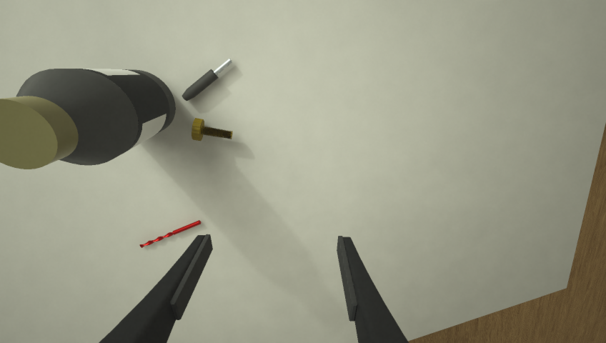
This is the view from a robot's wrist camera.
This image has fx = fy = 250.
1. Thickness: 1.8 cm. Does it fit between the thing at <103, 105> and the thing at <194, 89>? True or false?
False.
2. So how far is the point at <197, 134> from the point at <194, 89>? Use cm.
3.7
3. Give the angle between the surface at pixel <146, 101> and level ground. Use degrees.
90
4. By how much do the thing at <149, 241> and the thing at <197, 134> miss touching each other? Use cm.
8.9
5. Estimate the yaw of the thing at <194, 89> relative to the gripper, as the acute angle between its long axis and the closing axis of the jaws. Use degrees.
37
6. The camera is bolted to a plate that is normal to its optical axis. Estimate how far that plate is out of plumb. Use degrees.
67
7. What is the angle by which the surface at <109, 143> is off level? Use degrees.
60
